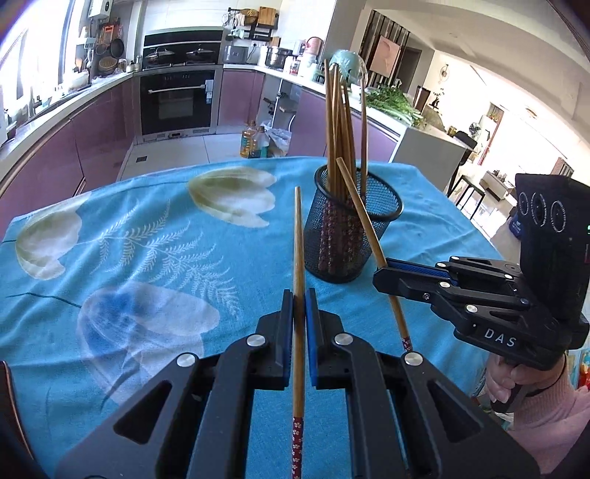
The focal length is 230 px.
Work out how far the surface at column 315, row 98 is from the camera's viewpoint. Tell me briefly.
1.111 m from the camera.
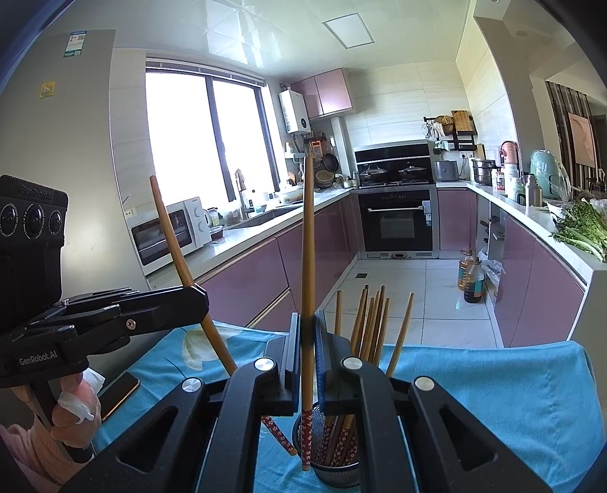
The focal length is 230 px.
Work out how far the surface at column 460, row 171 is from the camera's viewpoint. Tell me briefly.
2.053 m from the camera.
